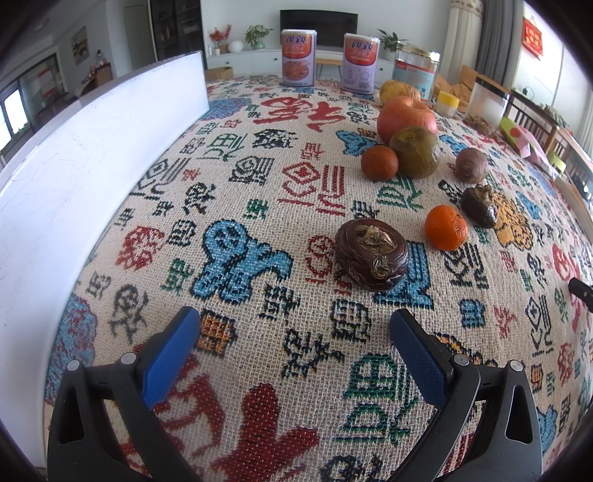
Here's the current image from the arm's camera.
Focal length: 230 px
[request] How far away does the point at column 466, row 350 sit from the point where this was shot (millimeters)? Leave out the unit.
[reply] 96
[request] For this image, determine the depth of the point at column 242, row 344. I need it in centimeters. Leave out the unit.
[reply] 10.5
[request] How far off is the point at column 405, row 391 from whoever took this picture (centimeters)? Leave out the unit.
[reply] 8.8
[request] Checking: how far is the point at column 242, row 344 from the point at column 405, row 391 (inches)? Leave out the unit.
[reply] 3.4
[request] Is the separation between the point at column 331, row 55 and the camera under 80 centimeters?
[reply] Nope.
